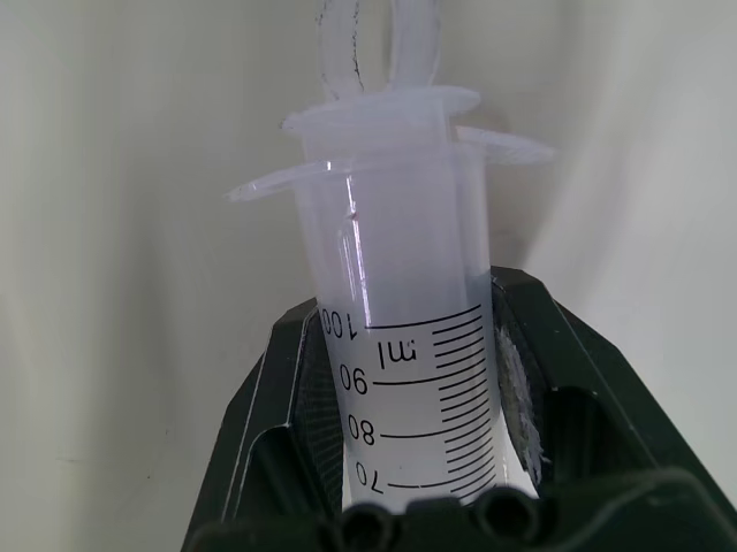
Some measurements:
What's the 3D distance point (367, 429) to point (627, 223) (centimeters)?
Looks like 7.2 centimeters.
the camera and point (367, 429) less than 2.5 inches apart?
Nope
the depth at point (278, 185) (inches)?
3.2 inches, roughly.
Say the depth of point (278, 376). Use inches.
Depth: 2.8 inches.
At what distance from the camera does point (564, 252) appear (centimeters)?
About 10.1 centimeters.
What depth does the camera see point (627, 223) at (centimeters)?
Looks like 10.1 centimeters.
